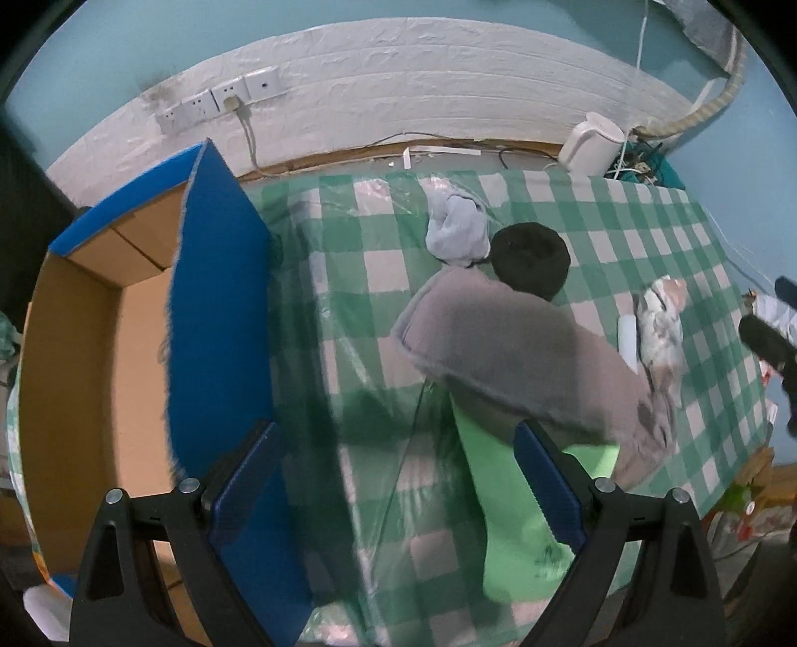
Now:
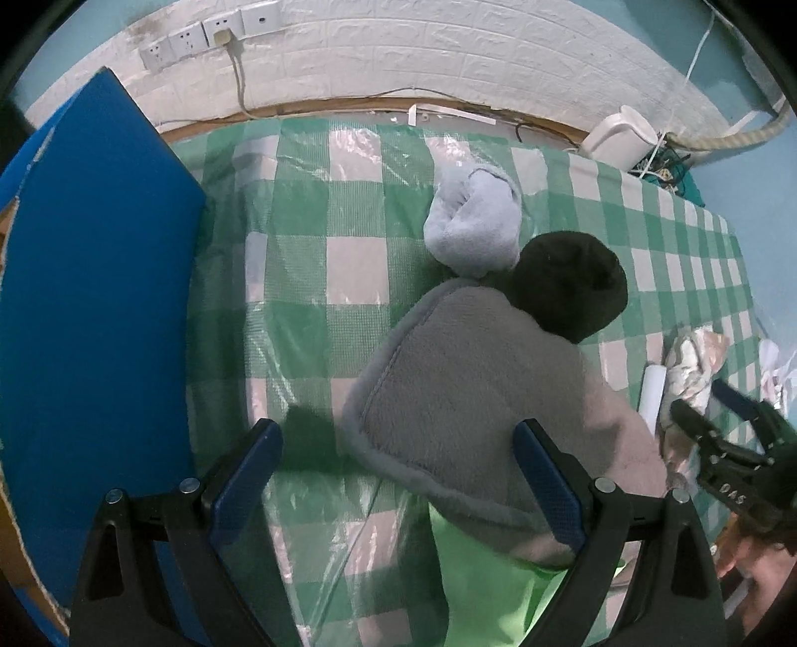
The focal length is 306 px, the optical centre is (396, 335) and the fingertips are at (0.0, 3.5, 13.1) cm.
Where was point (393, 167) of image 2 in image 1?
[399, 202]
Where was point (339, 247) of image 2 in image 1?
[372, 256]
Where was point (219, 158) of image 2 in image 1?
[276, 206]
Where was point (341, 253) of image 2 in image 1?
[374, 260]
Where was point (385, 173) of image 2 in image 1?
[395, 207]
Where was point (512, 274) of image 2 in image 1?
[488, 259]
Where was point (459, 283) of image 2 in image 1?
[452, 268]
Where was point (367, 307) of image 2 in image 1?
[396, 292]
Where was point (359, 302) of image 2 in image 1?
[390, 289]
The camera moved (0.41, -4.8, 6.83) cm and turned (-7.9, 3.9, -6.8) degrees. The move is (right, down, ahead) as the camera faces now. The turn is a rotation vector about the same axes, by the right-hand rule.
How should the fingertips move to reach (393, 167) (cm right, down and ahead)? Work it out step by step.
Match in image 1: (399, 202)
Lens distortion: too large to triangulate
Depth: about 15.1 cm
Right of the camera: about -0.2 cm
Down from the camera: about -9.3 cm
From the fingertips = (right, down, depth) - fingertips = (-0.2, -9.3, 15.1) - (0.0, 3.5, 13.1) = (-0.2, -12.8, 2.0) cm
Between the fingers? no
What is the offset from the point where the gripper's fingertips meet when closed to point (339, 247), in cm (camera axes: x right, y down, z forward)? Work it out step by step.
Match in image 1: (372, 256)
Lens distortion: small
With the camera's turn undone = (372, 256) rotated by (7.9, -3.9, 6.8) degrees = (362, 205)
Parallax in y = 205 - 247 = -42 px
Pixels from centre = 205 - 335 = -130 px
Depth = (focal length * move down - pixels from centre * move ahead) / parallax = (306 * (-4.8) - (-130) * 6.83) / (-42) = (-1468.8 - (-887.9)) / (-42) = -580.9 / (-42) = 13.8 cm
Right of the camera: about -2.7 cm
Down from the camera: about -4.2 cm
From the fingertips = (right, down, depth) - fingertips = (-2.7, -4.2, 13.8) - (0.0, 3.5, 13.1) = (-2.7, -7.7, 0.7) cm
Between the fingers? no
